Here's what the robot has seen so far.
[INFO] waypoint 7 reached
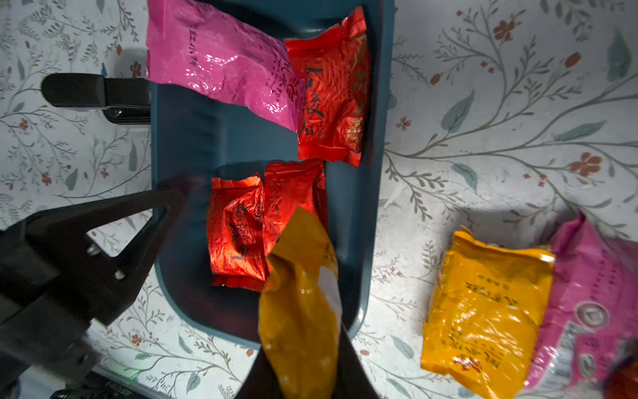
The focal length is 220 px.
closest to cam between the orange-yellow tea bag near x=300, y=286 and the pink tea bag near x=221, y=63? The orange-yellow tea bag.
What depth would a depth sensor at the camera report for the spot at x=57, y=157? ~29.1 cm.
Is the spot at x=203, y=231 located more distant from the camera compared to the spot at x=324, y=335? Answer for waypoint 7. Yes.
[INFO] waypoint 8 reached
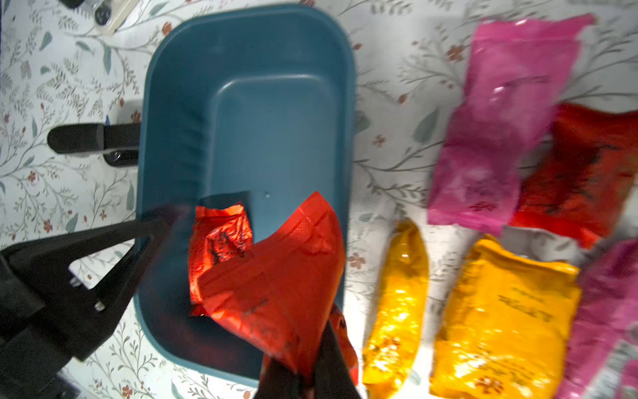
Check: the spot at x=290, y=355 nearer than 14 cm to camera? Yes.
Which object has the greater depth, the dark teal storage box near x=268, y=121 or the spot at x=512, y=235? The dark teal storage box near x=268, y=121.
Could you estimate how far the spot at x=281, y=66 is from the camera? ~21.0 cm.
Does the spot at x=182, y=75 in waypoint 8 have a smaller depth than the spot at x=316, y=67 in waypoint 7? No.
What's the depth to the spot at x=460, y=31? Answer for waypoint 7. ~16.7 cm.
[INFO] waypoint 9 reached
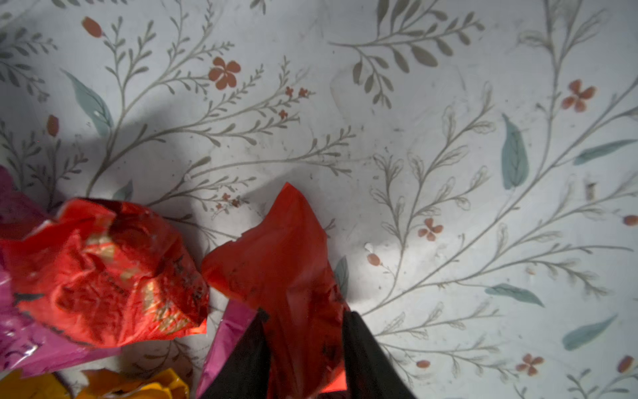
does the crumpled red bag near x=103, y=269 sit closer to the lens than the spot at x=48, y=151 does Yes.
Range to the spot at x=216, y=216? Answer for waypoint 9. ~12.0 cm.
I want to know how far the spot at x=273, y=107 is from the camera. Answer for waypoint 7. ~16.6 cm.
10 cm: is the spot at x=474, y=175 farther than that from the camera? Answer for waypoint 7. Yes.
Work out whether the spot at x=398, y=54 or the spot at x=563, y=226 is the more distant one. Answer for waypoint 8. The spot at x=398, y=54.
